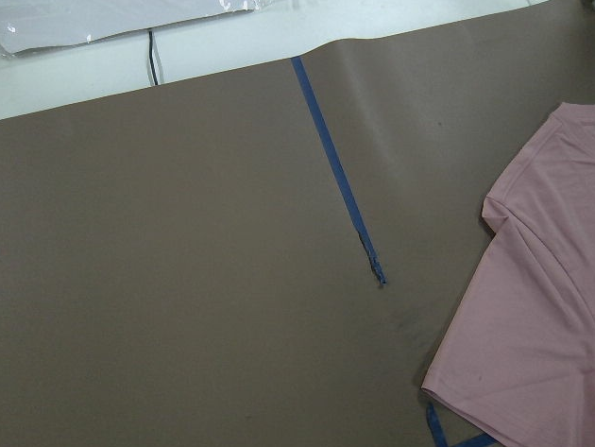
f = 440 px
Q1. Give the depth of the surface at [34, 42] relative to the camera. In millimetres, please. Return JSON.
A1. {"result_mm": 548}

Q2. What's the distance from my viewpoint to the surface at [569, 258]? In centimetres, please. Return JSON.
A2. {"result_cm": 41.7}

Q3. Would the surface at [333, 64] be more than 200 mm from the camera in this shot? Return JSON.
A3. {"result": true}

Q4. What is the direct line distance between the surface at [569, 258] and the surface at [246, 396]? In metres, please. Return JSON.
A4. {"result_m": 0.325}

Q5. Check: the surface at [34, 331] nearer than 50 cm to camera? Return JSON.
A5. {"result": true}

